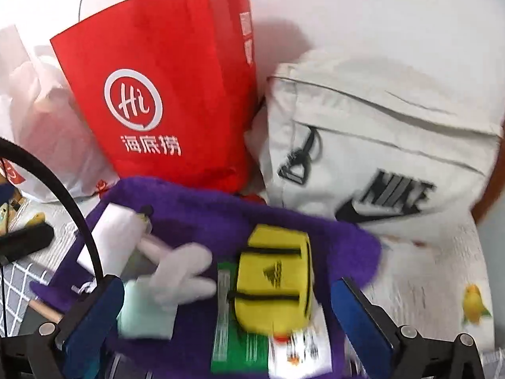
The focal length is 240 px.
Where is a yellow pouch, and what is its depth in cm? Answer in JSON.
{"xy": [272, 294], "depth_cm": 21.0}
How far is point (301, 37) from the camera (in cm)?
26.5
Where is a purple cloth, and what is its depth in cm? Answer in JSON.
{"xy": [219, 221], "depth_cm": 31.0}
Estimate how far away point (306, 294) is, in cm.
20.5
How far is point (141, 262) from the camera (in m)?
0.266
